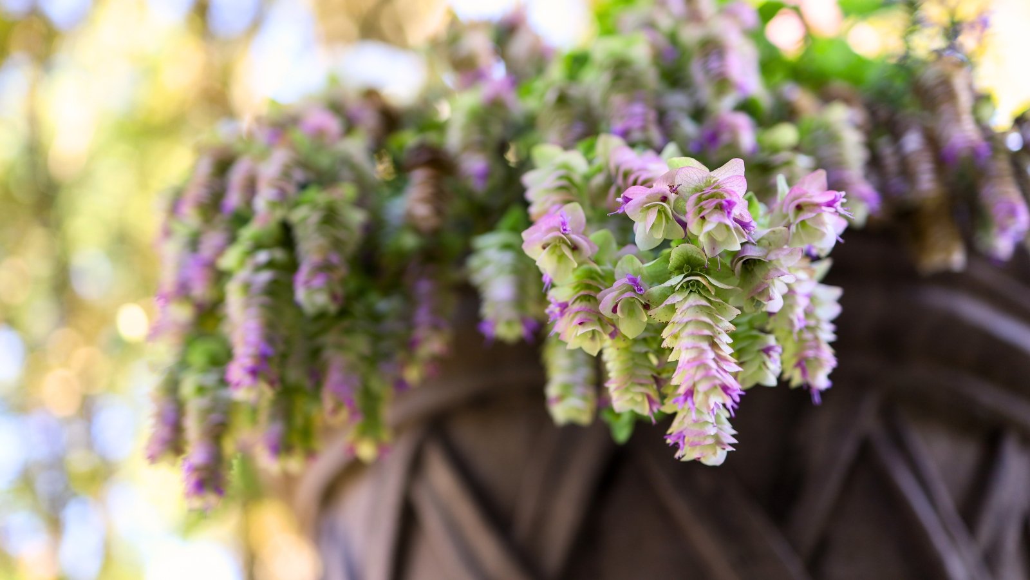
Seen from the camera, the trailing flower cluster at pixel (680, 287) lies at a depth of 262 millimetres.
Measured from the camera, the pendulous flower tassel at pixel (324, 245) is 378 millimetres away.
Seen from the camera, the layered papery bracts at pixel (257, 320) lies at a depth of 374 millimetres.
